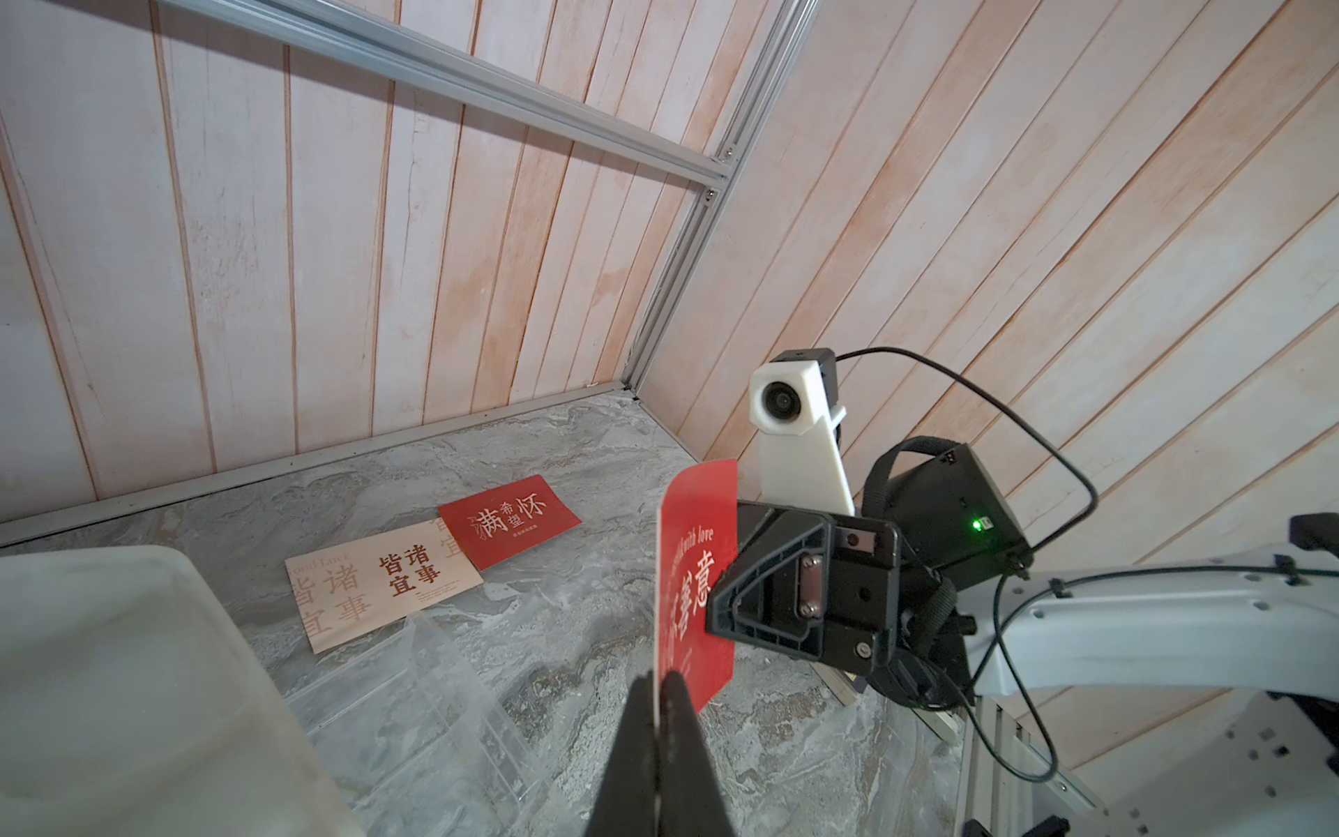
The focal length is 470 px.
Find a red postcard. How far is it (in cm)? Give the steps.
Position in the image: (509, 518)
Edges: (457, 541), (555, 494)
Span in the image = sqrt((555 - 457)^2 + (541 - 494)^2) = 109 px
Actual span: about 12.6 cm
Distance from the camera = focal length * actual span / span in the image = 470 * 12.6 / 109 = 54.3 cm
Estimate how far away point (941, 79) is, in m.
0.565
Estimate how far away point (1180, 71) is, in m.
0.465
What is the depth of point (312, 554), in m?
0.419
